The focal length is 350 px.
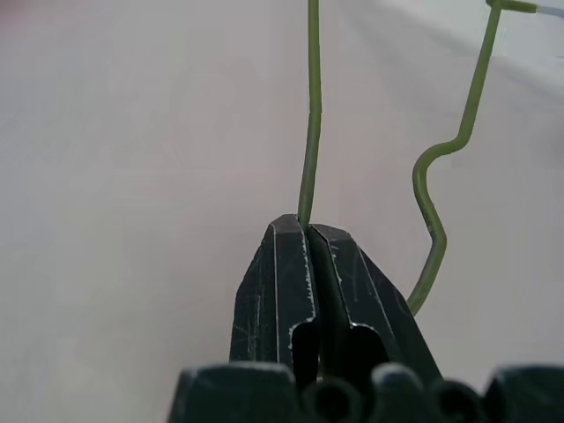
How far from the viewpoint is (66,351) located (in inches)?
5.47

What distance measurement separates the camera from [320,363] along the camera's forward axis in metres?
0.065

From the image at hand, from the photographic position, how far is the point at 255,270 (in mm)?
72

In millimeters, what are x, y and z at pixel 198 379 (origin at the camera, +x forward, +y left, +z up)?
(50, 11, -24)

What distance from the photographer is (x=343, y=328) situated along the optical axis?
6.0 centimetres

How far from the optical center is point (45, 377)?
0.439 ft

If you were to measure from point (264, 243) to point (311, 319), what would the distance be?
0.93 inches

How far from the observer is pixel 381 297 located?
0.064 m

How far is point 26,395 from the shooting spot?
0.130 meters

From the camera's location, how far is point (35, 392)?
5.16 inches

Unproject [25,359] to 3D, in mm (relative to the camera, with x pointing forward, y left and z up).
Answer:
(135, 99, -59)

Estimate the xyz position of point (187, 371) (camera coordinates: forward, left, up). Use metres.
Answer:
(0.052, 0.014, -0.024)

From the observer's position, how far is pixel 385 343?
57 millimetres
